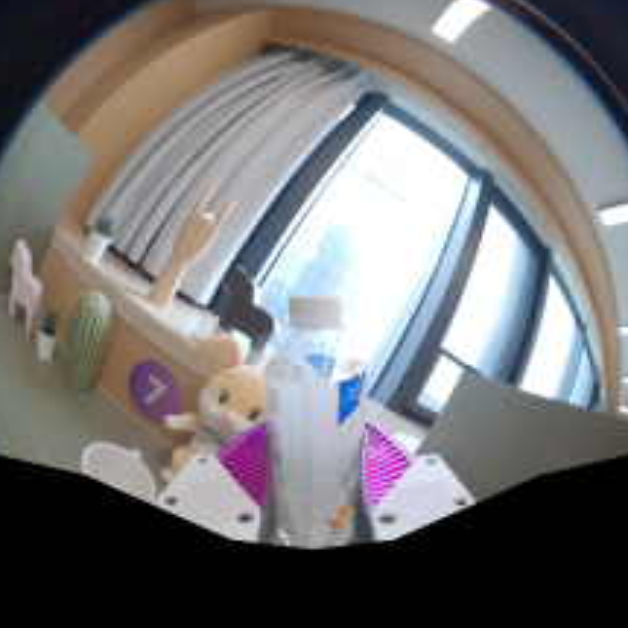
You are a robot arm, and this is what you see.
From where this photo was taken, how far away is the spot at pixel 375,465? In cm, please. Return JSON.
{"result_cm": 9.2}
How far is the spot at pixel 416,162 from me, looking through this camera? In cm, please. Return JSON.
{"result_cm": 112.1}
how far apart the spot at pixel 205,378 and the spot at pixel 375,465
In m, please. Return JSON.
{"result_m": 0.349}
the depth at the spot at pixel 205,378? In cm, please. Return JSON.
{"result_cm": 37.6}
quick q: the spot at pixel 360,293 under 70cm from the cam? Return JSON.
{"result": false}
